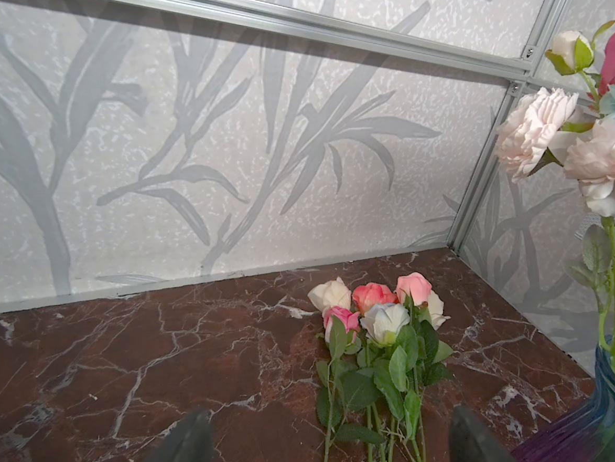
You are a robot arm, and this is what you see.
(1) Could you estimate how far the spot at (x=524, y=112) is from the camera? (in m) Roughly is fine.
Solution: Estimated at 0.27 metres.
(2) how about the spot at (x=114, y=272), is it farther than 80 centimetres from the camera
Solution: no
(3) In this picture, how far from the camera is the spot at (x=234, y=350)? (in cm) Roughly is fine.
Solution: That's 50 centimetres.
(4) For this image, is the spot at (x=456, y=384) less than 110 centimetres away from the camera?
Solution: yes
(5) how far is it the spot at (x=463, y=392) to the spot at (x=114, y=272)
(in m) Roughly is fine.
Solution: approx 0.56 metres
